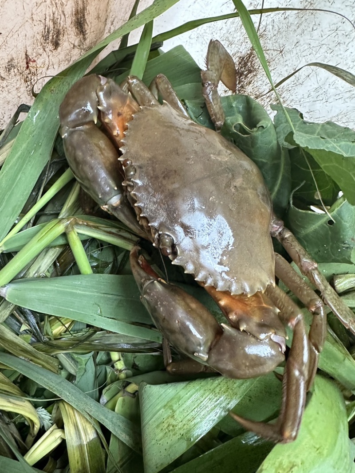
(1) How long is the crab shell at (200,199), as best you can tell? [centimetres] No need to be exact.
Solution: 14cm.
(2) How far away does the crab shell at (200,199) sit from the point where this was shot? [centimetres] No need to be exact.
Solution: 37cm.
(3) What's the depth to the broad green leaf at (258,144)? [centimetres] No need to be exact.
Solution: 40cm.
